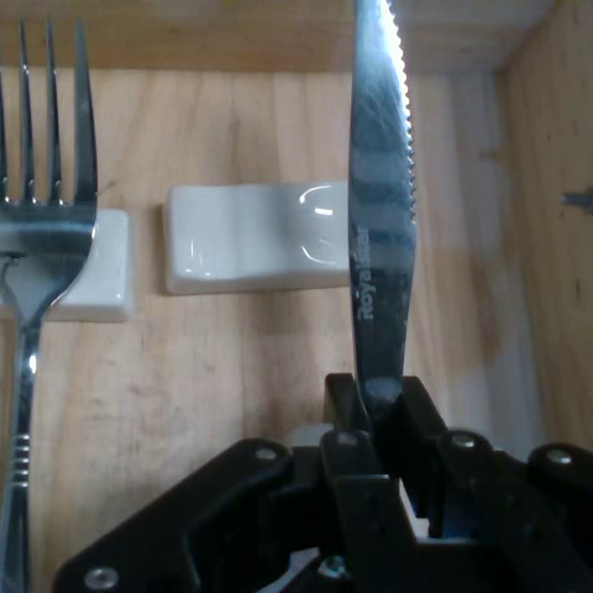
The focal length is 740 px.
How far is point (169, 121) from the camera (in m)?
0.262
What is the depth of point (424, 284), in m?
0.254
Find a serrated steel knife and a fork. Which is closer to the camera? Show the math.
Serrated steel knife: pixel (383, 236), depth ≈ 16.6 cm
Fork: pixel (35, 247), depth ≈ 22.3 cm
Compare the depths: 16.6 < 22.3
Answer: serrated steel knife
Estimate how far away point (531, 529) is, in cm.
10.5
